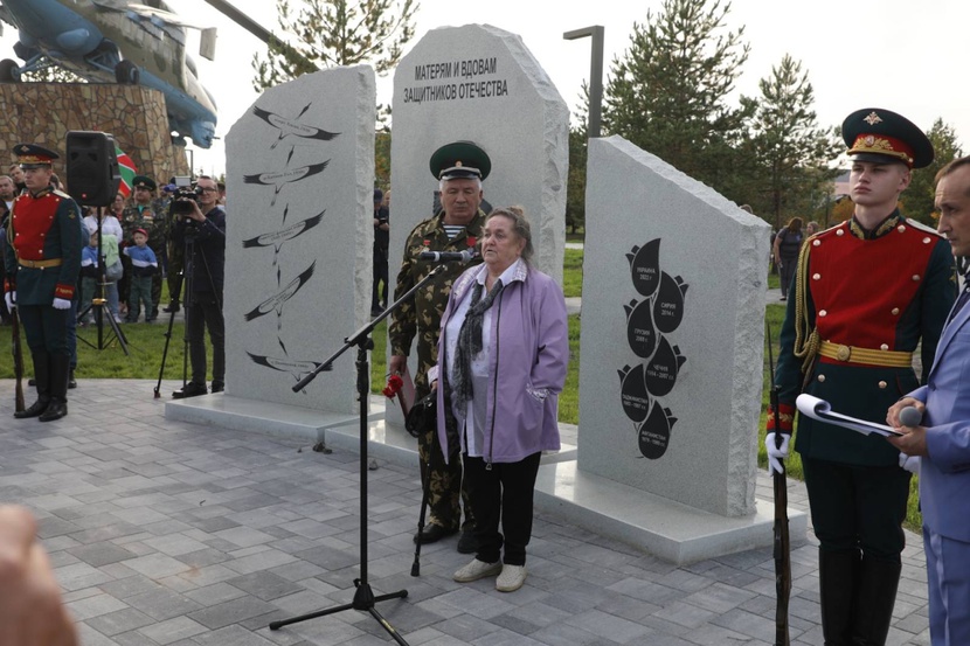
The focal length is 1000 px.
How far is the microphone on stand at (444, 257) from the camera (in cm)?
417.6
